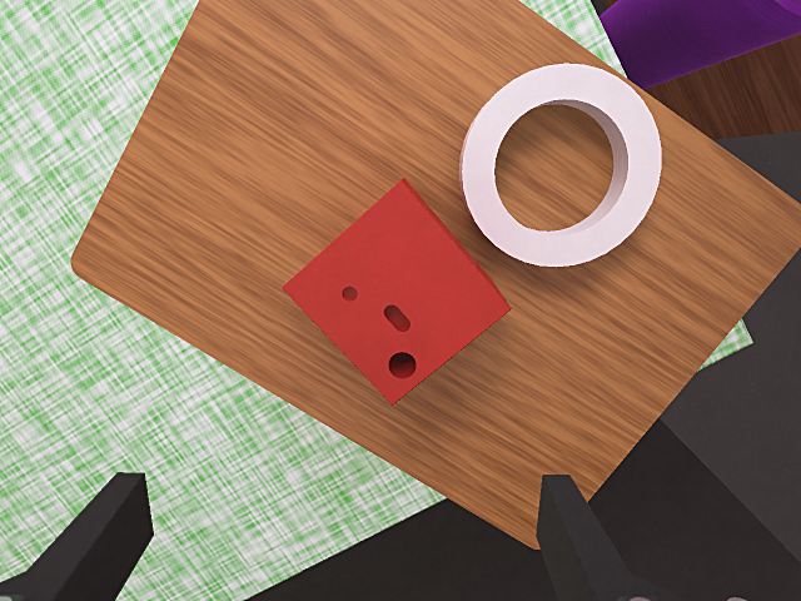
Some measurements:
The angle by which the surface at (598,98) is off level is 1 degree.
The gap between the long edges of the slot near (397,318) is 0.8 centimeters.
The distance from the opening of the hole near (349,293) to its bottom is 0.4 centimeters.
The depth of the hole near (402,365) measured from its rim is 2.5 centimeters.
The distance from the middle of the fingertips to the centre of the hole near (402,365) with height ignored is 2.8 centimeters.
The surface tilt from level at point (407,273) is 0 degrees.
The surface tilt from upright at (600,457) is 90 degrees.
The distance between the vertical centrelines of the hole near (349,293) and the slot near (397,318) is 2.7 centimeters.
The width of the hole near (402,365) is 1.5 centimeters.
